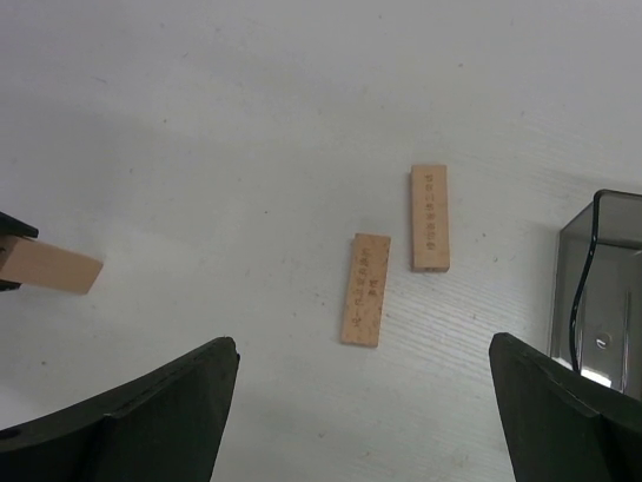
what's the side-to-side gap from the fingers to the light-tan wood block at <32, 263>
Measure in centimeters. 19.6 cm to the left, more or less.
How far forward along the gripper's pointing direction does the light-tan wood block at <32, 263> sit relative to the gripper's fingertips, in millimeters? About 101 mm, forward only.
